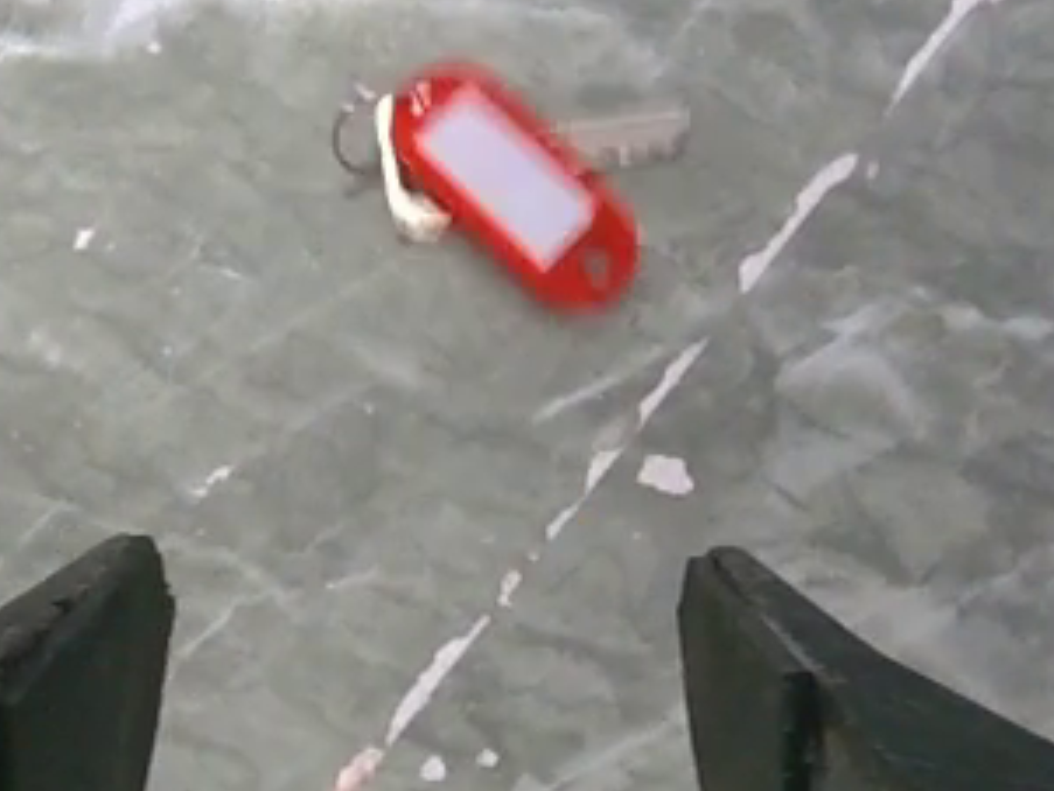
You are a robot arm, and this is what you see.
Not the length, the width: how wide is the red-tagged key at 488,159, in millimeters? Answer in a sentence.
The width across the red-tagged key at 488,159 works out to 22 millimeters.
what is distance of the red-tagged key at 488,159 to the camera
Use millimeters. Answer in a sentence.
Relative to the camera, the red-tagged key at 488,159 sits at a depth of 227 millimeters.
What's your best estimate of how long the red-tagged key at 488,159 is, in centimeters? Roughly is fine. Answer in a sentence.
Measured along its longest side, the red-tagged key at 488,159 is about 5 centimeters.
